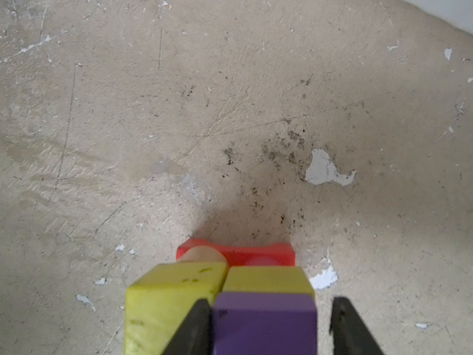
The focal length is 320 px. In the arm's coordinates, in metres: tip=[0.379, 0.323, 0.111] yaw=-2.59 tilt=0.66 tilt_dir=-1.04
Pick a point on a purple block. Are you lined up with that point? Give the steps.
Purple block: pixel (265, 345)
Spot straight below the gripper: (266, 317)
Offset right in the picture ≈ -0.001 m
Offset up in the picture ≈ -0.003 m
Picture right, in the arm's axes = (cos(yaw), sin(yaw)) = (cos(-2.59), sin(-2.59)) = (-0.852, -0.524)
Picture up, in the arm's axes = (-sin(yaw), cos(yaw)) = (0.524, -0.852)
Move = offset right · picture right + offset up · picture up = -0.001 · (-0.852, -0.524) + (-0.003) · (0.524, -0.852) = (-0.001, 0.003) m
New position = tip + move = (0.379, 0.323) + (-0.001, 0.003) = (0.378, 0.326) m
Distance to move = √((-0.001)² + 0.003²) = 0.003 m
Lined up (within 0.02 m)? 0.003 < 0.02, so yes
